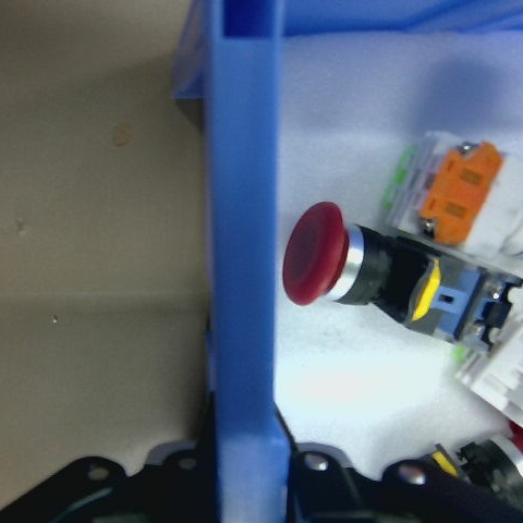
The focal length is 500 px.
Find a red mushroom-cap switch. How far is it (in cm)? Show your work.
Location: (316, 247)
Opposite edges: (299, 303), (333, 202)
Span in the image = sqrt((333 - 299)^2 + (303 - 202)^2) = 107 px
Physical span ≈ 3.9 cm
Depth = focal length * physical span / span in the image = 500 * 3.9 / 107 = 18.2 cm
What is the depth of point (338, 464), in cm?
11.2
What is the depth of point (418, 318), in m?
0.178
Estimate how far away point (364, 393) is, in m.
0.239
